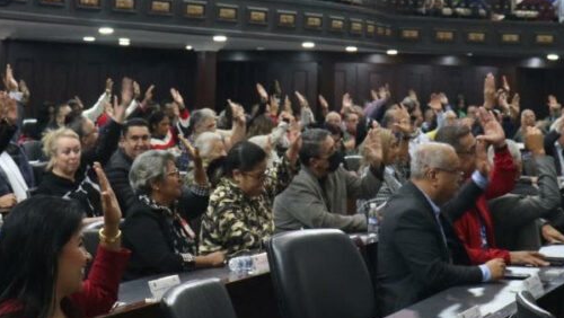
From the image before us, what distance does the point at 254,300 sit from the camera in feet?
17.5

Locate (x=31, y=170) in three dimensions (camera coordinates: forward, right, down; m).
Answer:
(8.46, -1.95, 0.09)

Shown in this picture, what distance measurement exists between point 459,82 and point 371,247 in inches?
620

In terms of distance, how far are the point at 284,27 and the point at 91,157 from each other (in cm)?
928

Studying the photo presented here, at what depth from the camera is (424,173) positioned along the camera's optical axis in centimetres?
478

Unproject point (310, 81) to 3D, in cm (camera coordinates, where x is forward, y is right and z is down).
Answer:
(2008, 52, -140)

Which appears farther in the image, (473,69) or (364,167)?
(473,69)

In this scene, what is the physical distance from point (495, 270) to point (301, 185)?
5.16 ft

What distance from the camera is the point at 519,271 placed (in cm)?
534

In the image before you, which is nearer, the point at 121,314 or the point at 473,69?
the point at 121,314

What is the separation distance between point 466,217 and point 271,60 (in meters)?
15.1

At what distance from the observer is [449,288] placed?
4.89 metres

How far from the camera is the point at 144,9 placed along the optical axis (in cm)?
1381

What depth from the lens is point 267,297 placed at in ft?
18.0

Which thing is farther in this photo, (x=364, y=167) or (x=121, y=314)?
(x=364, y=167)

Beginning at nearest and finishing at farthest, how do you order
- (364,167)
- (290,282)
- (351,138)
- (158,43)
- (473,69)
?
1. (290,282)
2. (364,167)
3. (351,138)
4. (158,43)
5. (473,69)

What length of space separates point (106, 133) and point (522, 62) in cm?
1562

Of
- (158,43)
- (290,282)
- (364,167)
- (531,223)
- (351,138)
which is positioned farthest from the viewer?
(158,43)

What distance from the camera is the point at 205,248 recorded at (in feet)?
18.5

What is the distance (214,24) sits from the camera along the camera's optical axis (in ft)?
48.4

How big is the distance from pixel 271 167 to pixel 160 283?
3.02m

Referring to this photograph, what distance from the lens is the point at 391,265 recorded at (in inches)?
193

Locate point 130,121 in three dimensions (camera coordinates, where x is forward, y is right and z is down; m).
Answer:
(6.73, -0.93, -0.23)
